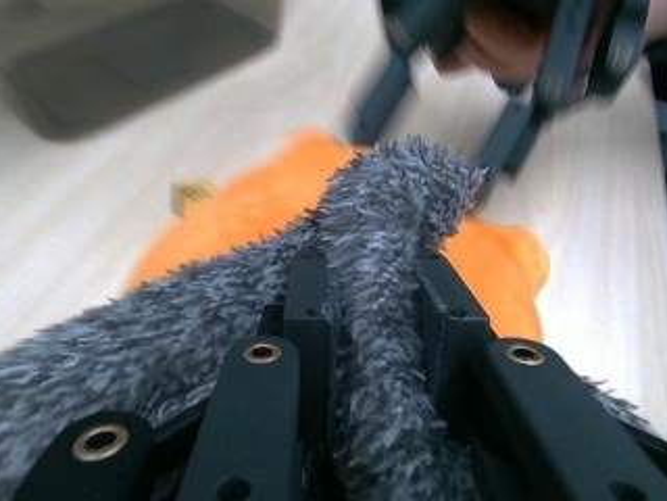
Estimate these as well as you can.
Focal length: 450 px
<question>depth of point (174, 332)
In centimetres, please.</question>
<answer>about 8.7 cm</answer>
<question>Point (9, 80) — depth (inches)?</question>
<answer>about 9.4 in</answer>
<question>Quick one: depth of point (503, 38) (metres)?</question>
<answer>about 0.215 m</answer>
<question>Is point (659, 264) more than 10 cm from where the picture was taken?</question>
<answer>yes</answer>
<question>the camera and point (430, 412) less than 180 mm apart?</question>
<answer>yes</answer>
